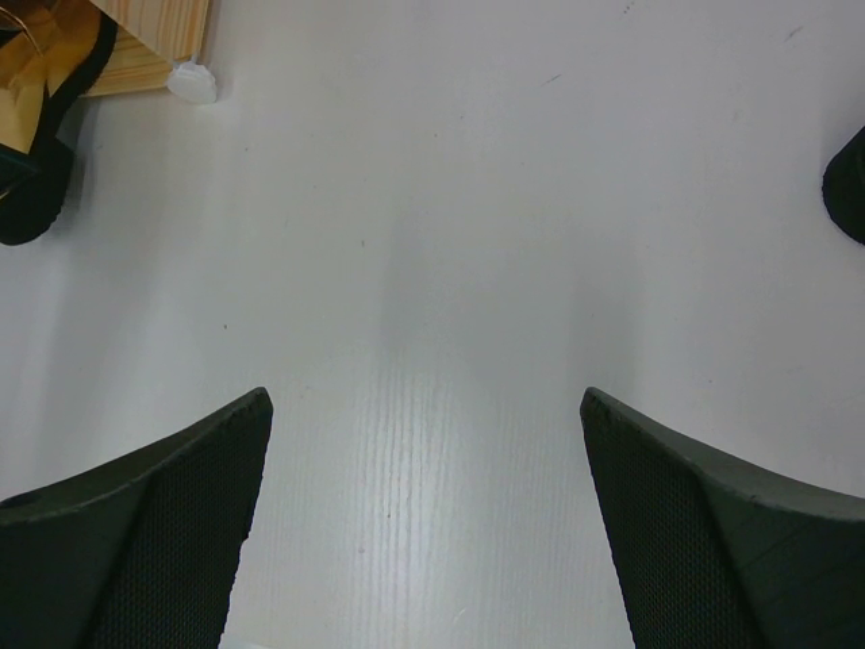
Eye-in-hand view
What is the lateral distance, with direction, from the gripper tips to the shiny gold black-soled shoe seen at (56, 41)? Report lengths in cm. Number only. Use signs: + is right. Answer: -27.8
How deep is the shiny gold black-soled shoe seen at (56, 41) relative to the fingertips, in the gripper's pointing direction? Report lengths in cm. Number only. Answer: 34.1
